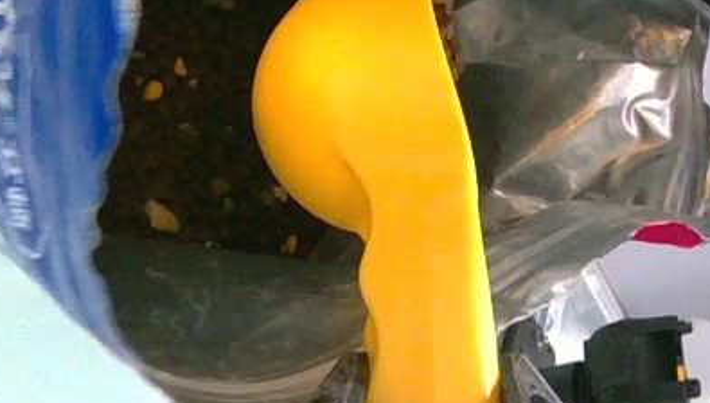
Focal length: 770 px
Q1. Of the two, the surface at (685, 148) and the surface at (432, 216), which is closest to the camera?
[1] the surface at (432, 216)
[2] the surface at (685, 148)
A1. [1] the surface at (432, 216)

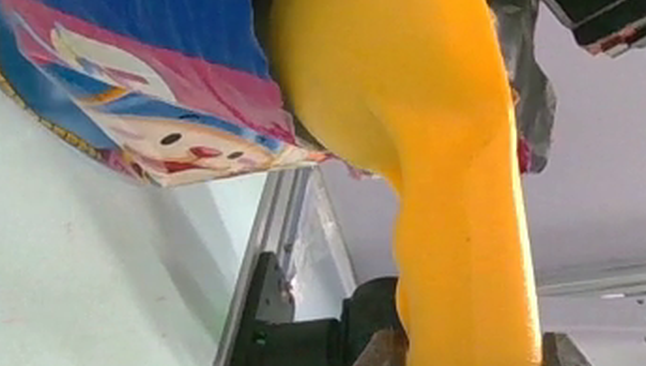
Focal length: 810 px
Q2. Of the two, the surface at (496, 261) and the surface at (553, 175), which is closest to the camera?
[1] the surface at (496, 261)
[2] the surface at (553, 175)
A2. [1] the surface at (496, 261)

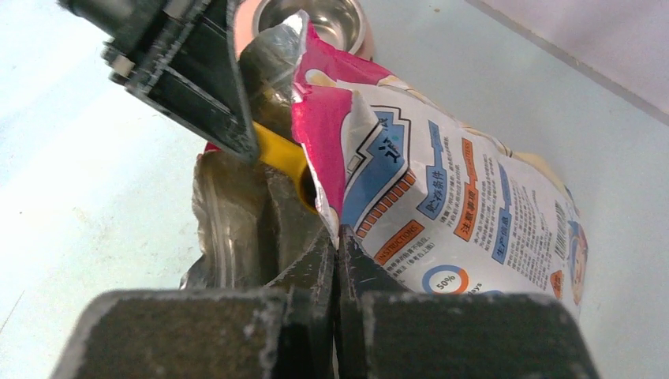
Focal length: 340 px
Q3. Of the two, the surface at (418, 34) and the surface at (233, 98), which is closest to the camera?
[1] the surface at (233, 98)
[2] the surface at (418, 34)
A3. [1] the surface at (233, 98)

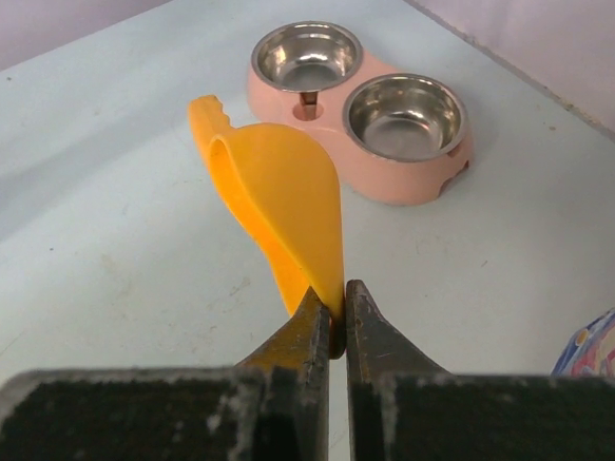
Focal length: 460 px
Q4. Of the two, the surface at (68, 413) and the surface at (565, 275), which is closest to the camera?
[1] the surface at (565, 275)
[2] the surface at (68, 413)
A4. [2] the surface at (68, 413)

